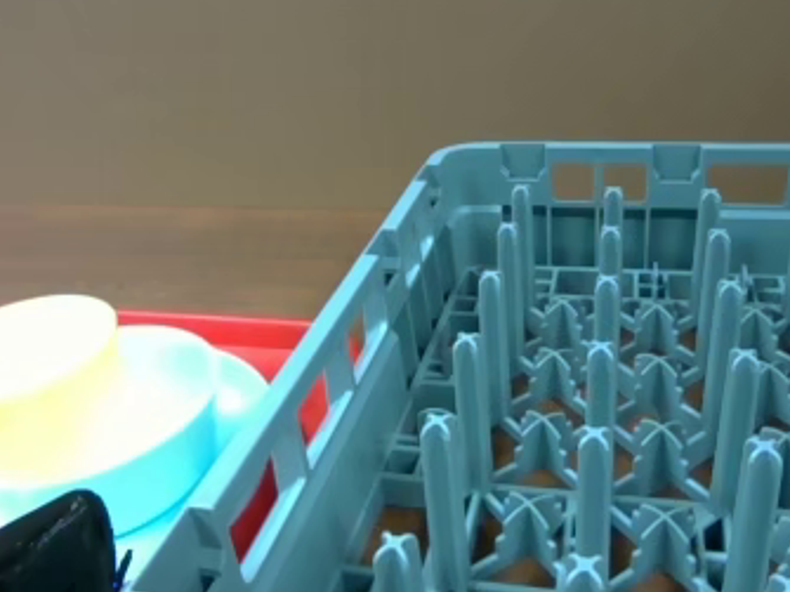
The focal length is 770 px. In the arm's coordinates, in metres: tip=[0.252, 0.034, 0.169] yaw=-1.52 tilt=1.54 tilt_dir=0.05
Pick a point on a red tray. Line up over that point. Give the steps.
Red tray: pixel (262, 338)
Where the gripper would land: below the picture
Error right in the picture ≈ -0.144 m
Error up in the picture ≈ 0.326 m
Picture right, in the arm's axes = (cos(yaw), sin(yaw)) = (cos(-1.52), sin(-1.52)) = (0.051, -0.999)
Picture up, in the arm's axes = (-sin(yaw), cos(yaw)) = (0.999, 0.051)
Move = error right * picture right + error up * picture up = -0.144 * (0.051, -0.999) + 0.326 * (0.999, 0.051) = (0.318, 0.160) m
Target = tip + move = (0.252, 0.034) + (0.318, 0.160) = (0.570, 0.194) m
Distance to move = sqrt(0.318^2 + 0.160^2) = 0.356 m
Lined up before the move (within 0.02 m)? 0.356 >= 0.02, so no
